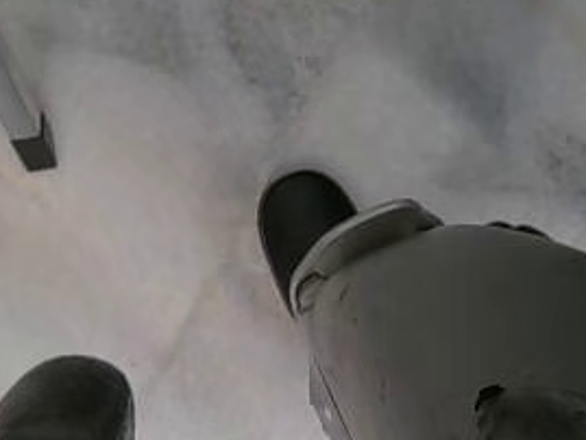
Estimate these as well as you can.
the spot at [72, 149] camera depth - 609 mm
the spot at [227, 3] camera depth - 608 mm
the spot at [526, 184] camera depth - 635 mm
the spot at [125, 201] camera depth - 614 mm
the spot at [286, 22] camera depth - 612 mm
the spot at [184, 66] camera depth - 610 mm
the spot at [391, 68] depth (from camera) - 621 mm
